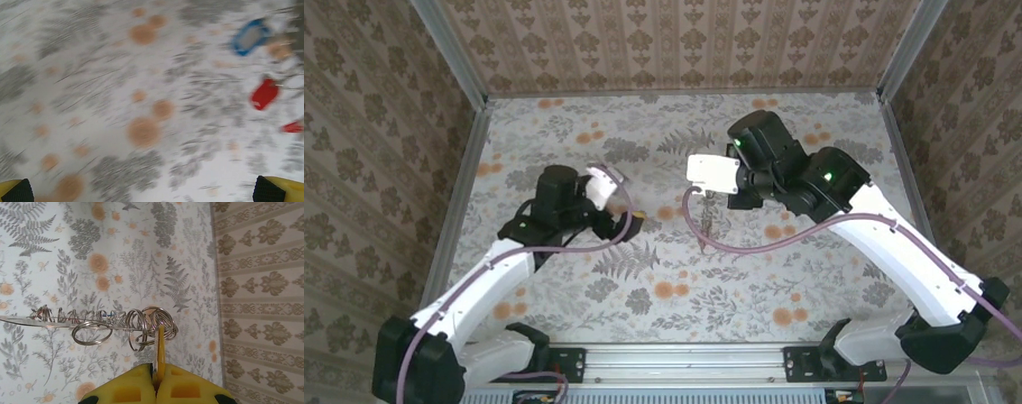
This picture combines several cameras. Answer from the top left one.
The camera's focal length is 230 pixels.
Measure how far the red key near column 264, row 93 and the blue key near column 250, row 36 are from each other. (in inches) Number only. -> 4.5
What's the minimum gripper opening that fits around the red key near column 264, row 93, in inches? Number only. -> 1.0
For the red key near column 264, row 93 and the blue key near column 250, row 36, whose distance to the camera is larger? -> blue key
